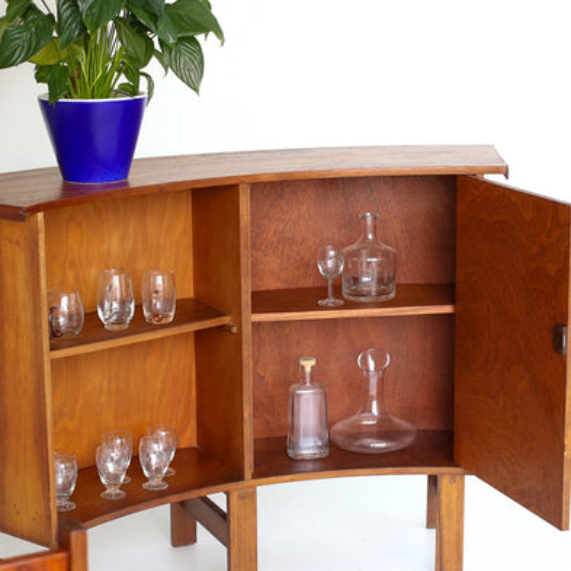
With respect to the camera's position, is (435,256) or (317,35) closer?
(435,256)

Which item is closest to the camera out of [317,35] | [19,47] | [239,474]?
[19,47]

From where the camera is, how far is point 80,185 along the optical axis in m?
2.99

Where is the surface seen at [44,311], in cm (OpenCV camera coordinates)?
(-53, 6, 275)

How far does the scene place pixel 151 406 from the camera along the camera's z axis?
3.54 metres

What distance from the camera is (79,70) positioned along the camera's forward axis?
3000 mm

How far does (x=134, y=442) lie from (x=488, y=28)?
196cm

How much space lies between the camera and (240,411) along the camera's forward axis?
3291mm

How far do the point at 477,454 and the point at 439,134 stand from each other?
1.50 metres

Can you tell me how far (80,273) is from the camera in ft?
10.8

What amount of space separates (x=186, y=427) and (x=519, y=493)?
979 millimetres

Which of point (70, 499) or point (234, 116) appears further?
point (234, 116)

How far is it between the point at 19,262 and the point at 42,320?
137mm

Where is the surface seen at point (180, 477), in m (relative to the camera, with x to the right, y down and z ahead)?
(-0.28, 0.51, 3.35)

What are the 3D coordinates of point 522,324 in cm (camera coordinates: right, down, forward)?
(56, 9, 303)

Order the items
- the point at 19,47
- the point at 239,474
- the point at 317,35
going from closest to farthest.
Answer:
the point at 19,47
the point at 239,474
the point at 317,35

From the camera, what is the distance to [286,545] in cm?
381

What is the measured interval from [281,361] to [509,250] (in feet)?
2.89

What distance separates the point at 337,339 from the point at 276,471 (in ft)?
1.60

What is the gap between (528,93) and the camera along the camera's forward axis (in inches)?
176

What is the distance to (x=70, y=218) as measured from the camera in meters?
3.24

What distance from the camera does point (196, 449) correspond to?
358 cm

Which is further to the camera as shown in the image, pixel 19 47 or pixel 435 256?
pixel 435 256
